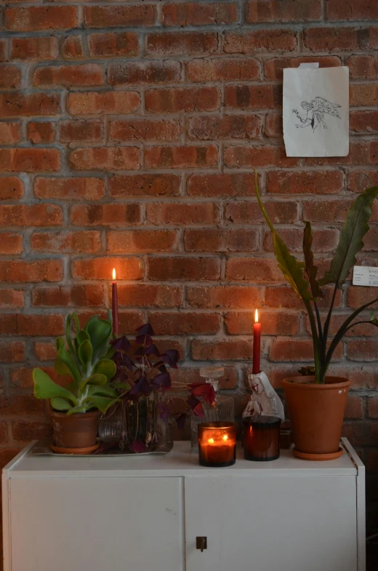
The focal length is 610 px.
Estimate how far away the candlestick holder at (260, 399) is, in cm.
167.1
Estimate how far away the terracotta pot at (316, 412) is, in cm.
155.2
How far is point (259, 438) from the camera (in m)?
1.54
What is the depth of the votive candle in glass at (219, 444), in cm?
150.1
